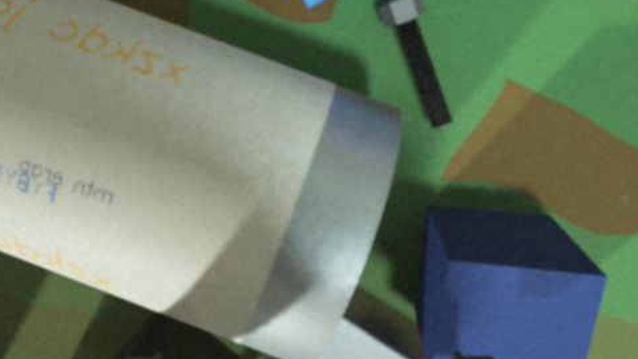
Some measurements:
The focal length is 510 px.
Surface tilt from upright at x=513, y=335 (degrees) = 90
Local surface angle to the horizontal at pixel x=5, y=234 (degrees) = 27
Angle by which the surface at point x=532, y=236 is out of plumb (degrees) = 0
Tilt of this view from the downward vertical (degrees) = 19
